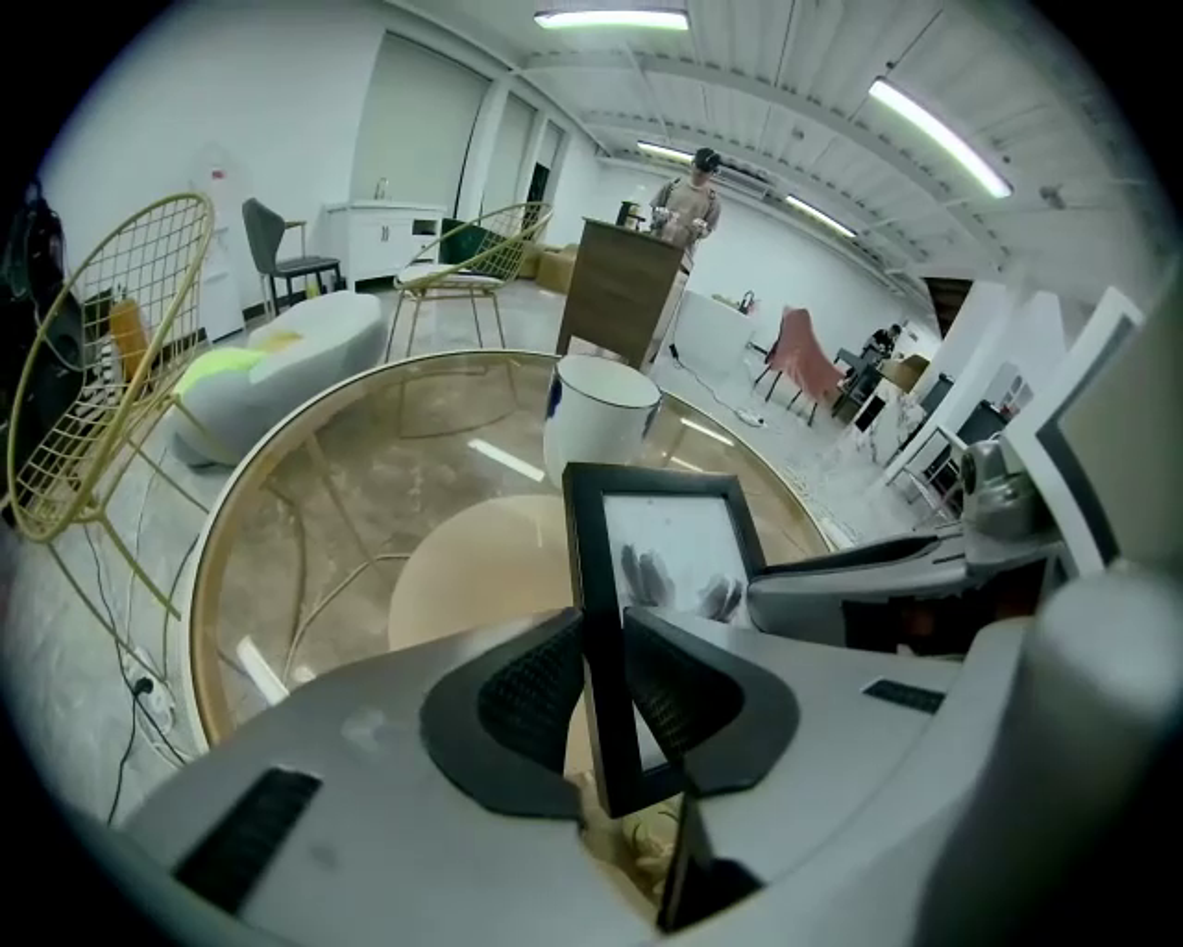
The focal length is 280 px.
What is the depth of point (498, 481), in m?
0.47
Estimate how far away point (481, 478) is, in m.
0.45
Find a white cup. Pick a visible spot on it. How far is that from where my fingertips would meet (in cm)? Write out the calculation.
Where the fingertips would meet: at (618, 602), depth ≈ 11.0 cm
White cup: at (601, 405), depth ≈ 15.6 cm
Forward = object depth - fingertip depth = 15.6 - 11.0 = 4.6 cm
Right of the fingertips ≈ -0.7 cm
Down from the fingertips ≈ -9.2 cm
Distance = sqrt(forward^2 + right^2 + down^2) = sqrt(4.6^2 + (-0.7)^2 + (-9.2)^2) = 10.3 cm
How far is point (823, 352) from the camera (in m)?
1.84
